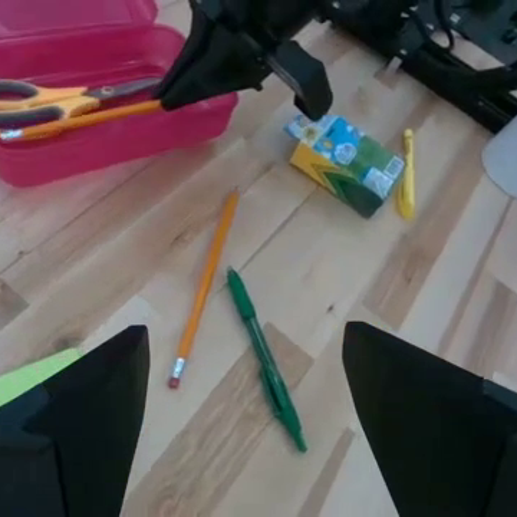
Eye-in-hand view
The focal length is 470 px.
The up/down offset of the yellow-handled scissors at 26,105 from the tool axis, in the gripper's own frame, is 4.8 cm up.
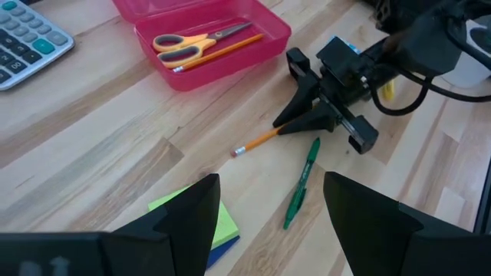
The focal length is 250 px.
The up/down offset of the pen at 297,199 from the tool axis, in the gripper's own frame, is 12.5 cm down.
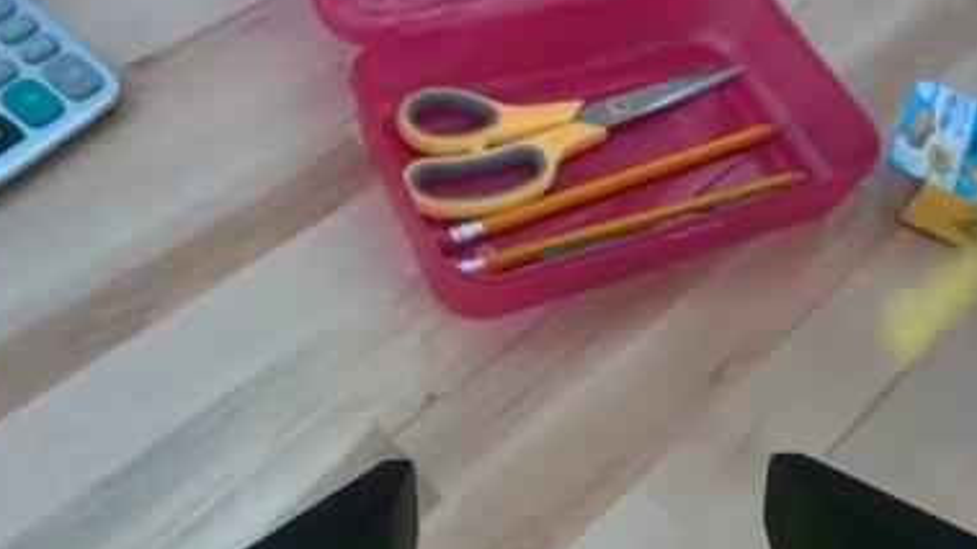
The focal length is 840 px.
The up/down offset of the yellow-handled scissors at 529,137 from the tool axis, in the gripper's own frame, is 1.5 cm up.
